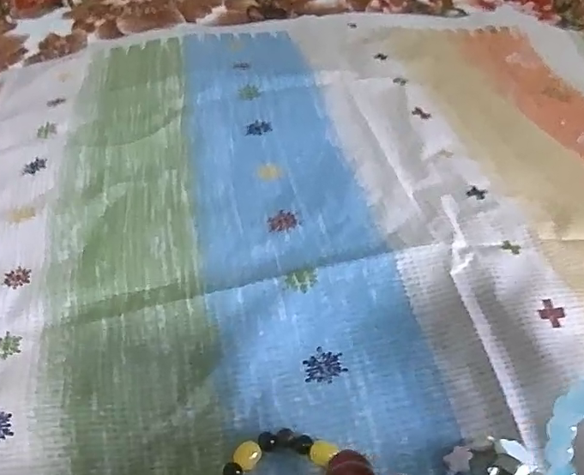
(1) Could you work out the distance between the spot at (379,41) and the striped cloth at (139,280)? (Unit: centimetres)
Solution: 40.8 centimeters
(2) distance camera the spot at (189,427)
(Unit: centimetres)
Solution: 25.2 centimeters
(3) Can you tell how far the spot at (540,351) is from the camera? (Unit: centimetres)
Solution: 27.2 centimeters
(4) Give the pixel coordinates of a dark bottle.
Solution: No dark bottle in this image
